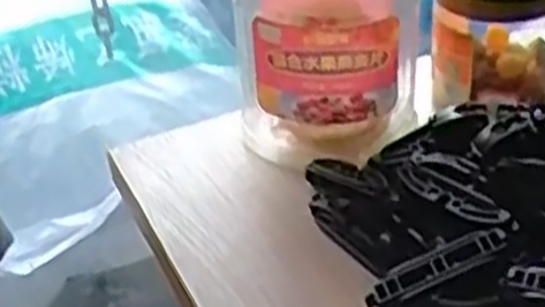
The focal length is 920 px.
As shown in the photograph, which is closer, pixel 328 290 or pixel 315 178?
pixel 328 290

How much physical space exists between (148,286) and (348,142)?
673 millimetres

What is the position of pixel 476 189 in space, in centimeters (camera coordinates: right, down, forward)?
(11.7, 2.1, 52.5)

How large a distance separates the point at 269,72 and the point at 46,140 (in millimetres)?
626

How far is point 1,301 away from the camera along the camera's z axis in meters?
1.045

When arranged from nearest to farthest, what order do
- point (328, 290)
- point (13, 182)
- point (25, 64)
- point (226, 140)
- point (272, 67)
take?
point (328, 290), point (272, 67), point (226, 140), point (13, 182), point (25, 64)

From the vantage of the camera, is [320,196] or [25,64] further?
[25,64]

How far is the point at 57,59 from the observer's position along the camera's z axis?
1206 millimetres

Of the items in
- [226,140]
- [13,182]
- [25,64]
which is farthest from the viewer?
[25,64]

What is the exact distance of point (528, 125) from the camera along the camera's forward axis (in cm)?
55.9

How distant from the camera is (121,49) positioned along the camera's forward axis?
47.64 inches

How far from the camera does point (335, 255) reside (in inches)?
20.88

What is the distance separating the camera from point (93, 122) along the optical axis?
1147 millimetres

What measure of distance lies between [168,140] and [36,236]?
45.3 cm

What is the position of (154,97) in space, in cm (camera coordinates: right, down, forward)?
(-14.9, -7.1, 118.3)

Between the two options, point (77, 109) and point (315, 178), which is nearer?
point (315, 178)

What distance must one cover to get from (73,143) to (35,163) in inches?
2.24

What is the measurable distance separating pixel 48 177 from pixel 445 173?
701 mm

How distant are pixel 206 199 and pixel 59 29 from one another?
0.695m

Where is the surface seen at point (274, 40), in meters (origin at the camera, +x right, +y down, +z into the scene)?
(0.001, -0.068, 0.556)

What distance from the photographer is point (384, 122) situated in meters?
0.602

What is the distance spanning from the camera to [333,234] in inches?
21.18

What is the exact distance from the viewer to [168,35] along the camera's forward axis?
1.241m
